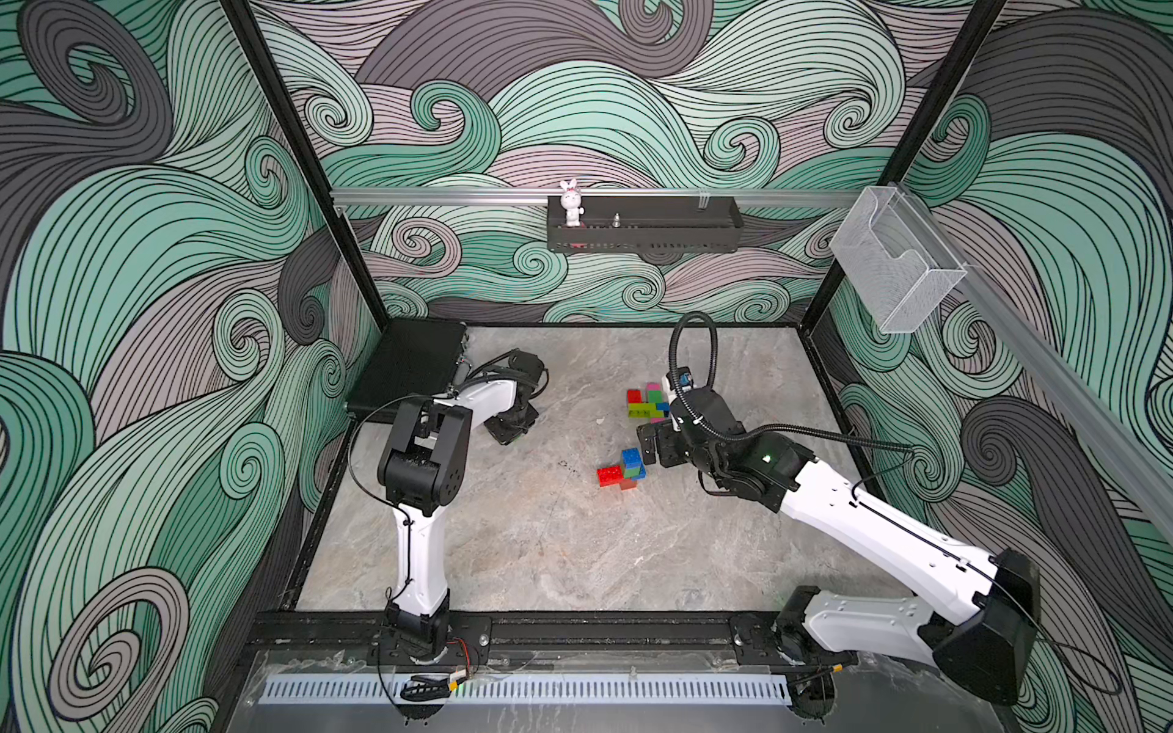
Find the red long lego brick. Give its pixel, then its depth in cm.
(610, 475), 88.6 cm
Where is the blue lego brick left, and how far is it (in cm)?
(631, 456), 85.0 cm
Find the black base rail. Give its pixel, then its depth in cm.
(700, 638), 76.4 cm
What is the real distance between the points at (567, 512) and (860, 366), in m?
0.772
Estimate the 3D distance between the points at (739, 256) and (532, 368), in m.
0.620
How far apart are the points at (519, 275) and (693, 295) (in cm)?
47.2
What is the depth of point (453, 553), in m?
0.847
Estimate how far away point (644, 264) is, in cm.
114.3
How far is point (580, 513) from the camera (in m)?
0.896
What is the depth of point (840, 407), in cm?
112.6
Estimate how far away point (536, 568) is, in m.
0.826
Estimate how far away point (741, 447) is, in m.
0.564
